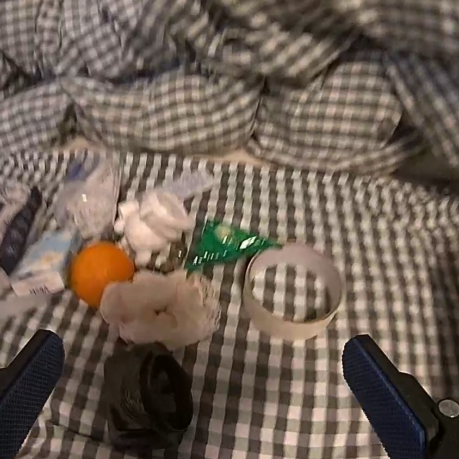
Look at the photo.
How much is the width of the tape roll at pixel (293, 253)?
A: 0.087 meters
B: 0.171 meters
A
